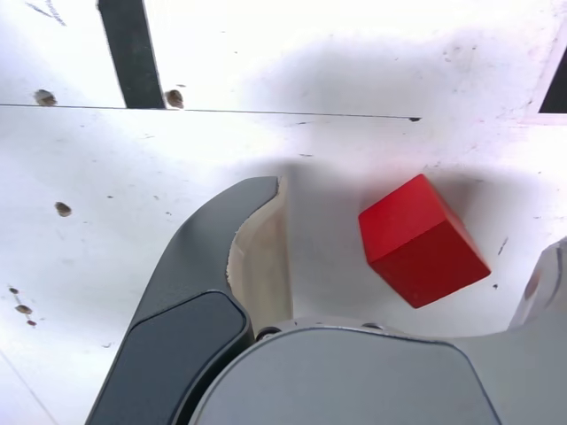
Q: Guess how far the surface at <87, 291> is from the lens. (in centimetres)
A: 24.9 cm
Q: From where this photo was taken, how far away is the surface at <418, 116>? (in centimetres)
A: 15.6 cm
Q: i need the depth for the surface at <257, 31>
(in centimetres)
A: 14.3 cm
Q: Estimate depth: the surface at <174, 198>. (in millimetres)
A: 195 mm
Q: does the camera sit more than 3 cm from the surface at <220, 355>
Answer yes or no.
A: Yes
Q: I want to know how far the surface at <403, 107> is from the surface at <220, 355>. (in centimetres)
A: 13.5 cm
